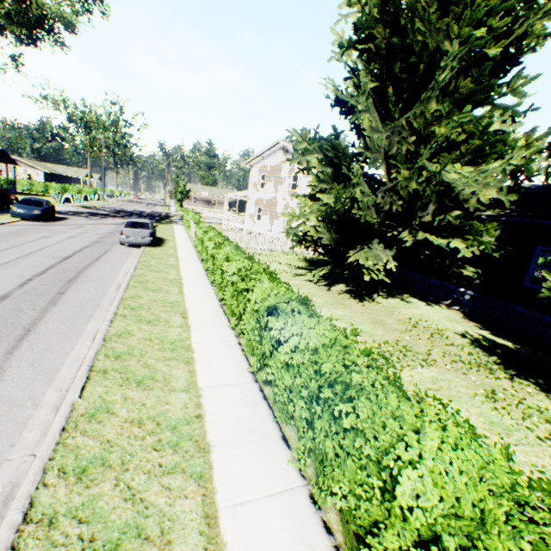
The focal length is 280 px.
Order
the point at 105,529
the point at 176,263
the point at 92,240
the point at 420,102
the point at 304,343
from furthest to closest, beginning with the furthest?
the point at 92,240, the point at 176,263, the point at 420,102, the point at 304,343, the point at 105,529

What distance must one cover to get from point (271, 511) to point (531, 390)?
7533mm

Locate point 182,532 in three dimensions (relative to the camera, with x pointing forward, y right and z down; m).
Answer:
(2.92, -0.99, 2.72)

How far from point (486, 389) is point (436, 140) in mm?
8721

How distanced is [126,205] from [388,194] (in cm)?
5890

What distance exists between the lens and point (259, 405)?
4.94 metres

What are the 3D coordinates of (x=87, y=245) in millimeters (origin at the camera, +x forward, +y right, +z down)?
(15820, -10802, -1706)

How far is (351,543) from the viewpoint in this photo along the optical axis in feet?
9.04

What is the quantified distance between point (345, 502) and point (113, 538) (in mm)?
2411

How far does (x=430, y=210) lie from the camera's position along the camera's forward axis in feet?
34.8

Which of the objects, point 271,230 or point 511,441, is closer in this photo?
point 511,441

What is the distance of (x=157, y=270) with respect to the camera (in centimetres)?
1247

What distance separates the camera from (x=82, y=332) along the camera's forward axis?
6.71 metres

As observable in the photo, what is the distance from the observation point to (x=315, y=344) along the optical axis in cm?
376

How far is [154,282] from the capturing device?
10.8 meters

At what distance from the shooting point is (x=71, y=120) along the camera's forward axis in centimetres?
5478

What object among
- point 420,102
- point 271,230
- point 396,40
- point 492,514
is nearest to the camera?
point 492,514

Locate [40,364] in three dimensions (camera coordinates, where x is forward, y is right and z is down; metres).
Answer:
(5.37, -4.57, 1.74)

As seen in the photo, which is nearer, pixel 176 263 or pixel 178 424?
pixel 178 424

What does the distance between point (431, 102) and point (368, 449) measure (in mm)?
10069

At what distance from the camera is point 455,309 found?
1349 cm

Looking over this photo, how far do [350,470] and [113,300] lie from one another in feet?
28.1

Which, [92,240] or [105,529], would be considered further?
[92,240]
